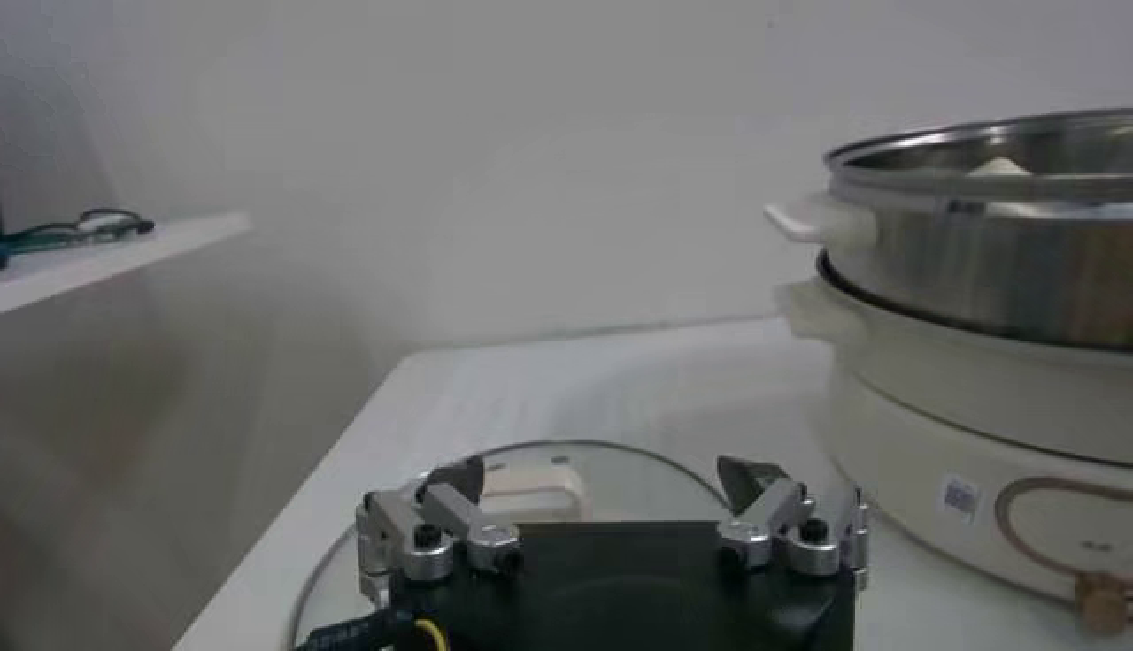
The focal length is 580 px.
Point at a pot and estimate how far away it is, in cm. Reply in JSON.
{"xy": [969, 218], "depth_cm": 26.6}
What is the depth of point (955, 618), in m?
0.30
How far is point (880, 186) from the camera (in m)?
0.31
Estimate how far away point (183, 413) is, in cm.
80.7
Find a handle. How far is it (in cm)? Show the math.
Position in the image: (820, 220)
Edge pixels: (769, 220), (875, 220)
Size in the image = 875 − 769 = 106 px
Physical size ≈ 6.2 cm
Distance from the camera = focal length × physical size ÷ size in the image = 580 × 6.2 ÷ 106 = 33.9 cm
